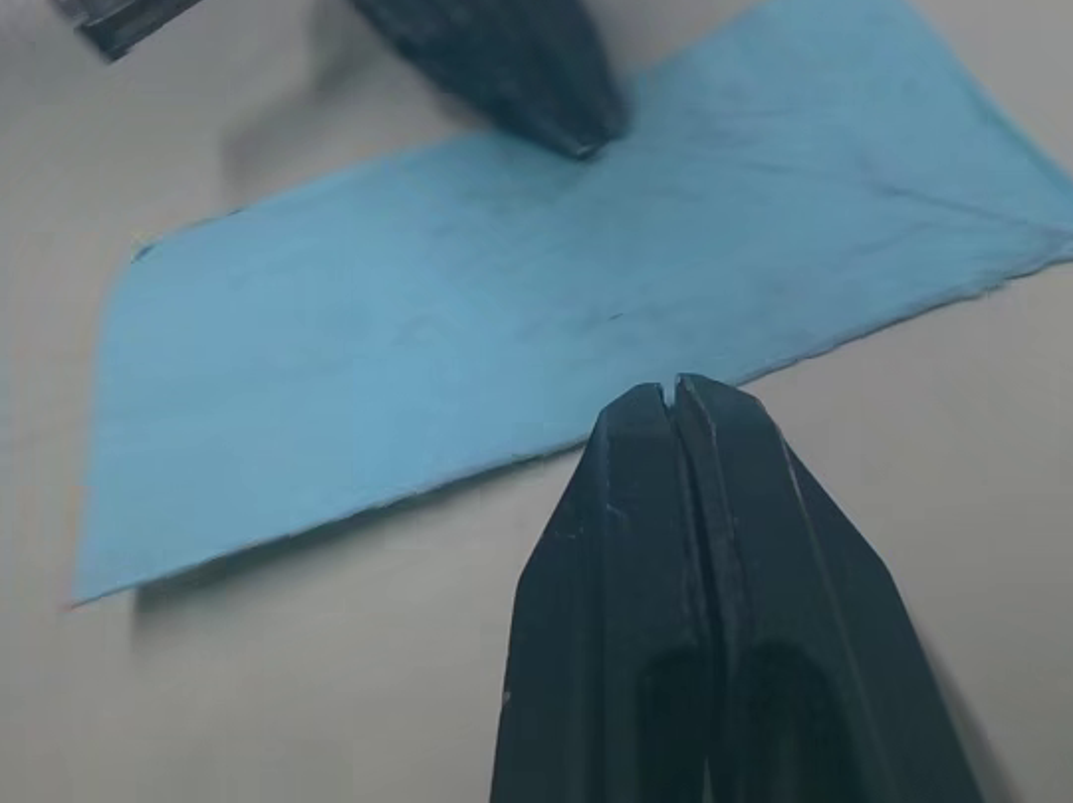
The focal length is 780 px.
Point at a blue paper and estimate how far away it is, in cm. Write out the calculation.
Location: (423, 318)
Edges: (96, 424), (988, 103)
Size in the image = sqrt((988 - 96)**2 + (424 - 103)**2) = 948 px
Physical size ~ 14.8 cm
Distance from the camera = focal length * physical size / size in the image = 780 * 14.8 / 948 = 12.2 cm
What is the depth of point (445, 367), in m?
0.117
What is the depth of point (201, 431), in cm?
11.8
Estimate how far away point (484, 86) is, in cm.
12.9
